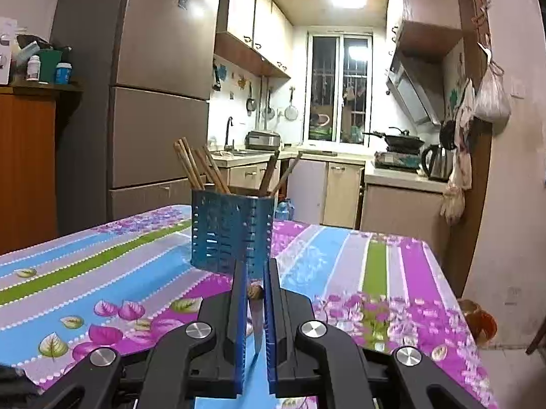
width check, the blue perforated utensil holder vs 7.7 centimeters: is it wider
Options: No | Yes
Yes
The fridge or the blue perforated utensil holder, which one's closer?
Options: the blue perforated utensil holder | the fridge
the blue perforated utensil holder
